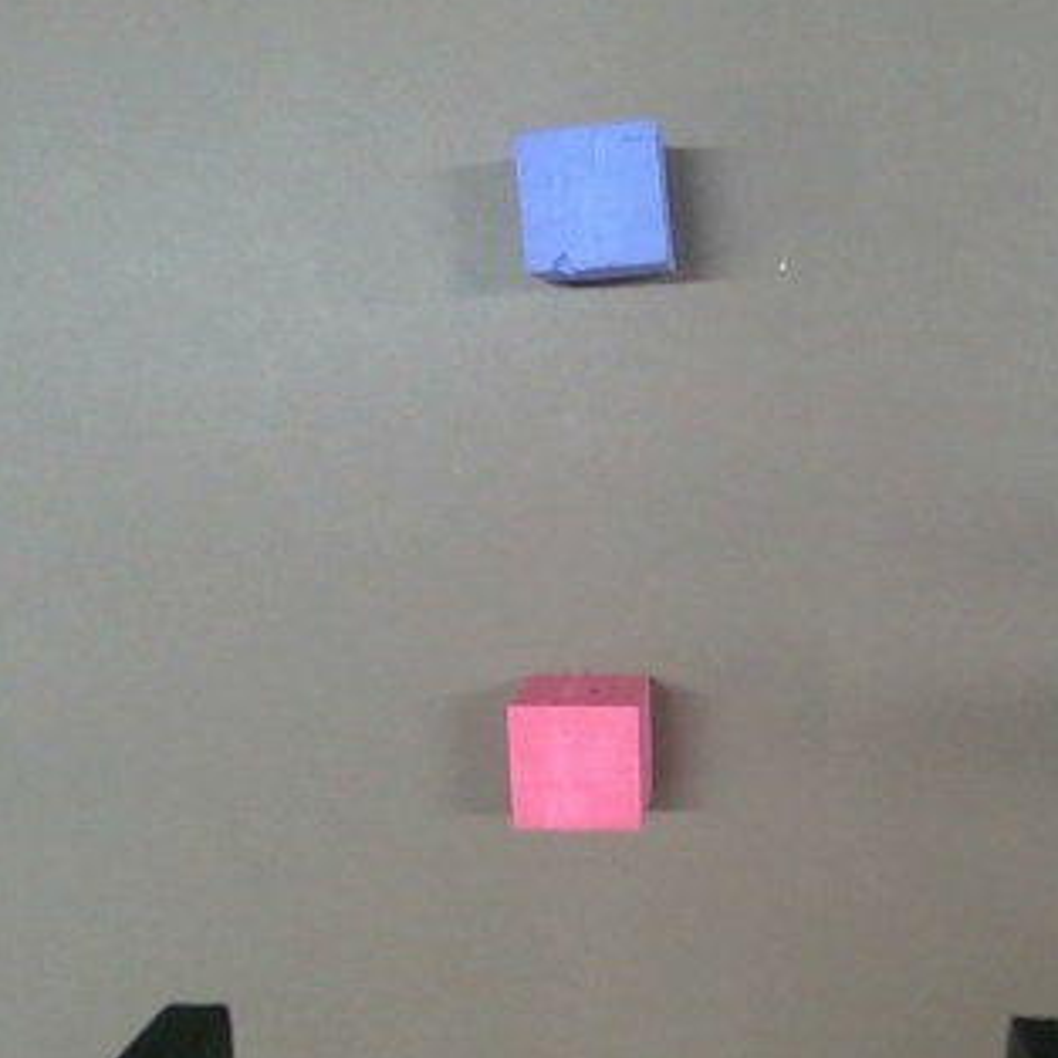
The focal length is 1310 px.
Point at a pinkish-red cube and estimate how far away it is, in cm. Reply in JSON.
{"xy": [583, 758], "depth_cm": 59.5}
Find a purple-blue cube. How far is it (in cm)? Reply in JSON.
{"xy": [596, 204], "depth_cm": 55.5}
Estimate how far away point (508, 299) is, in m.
0.619
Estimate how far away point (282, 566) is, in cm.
64.4
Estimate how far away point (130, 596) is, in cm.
65.0
